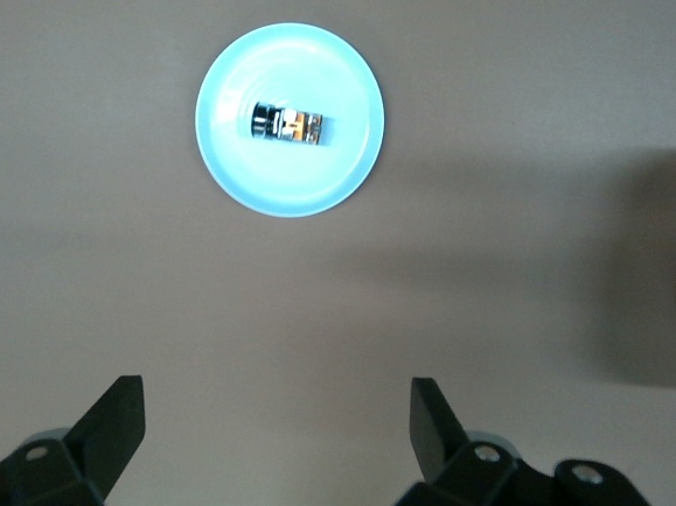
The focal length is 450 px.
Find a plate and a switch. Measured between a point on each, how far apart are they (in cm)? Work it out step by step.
Plate: pixel (236, 174), depth ≈ 46.8 cm
Switch: pixel (288, 125), depth ≈ 42.7 cm
Difference across the image ≈ 6.9 cm
Depth difference = 46.8 - 42.7 = 4.1 cm
Straight-line distance = √(difference across the image² + depth difference²) = √(6.9² + 4.1²) = 8.0 cm
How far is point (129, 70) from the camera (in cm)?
45.9
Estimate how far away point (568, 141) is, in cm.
44.6
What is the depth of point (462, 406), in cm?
51.4
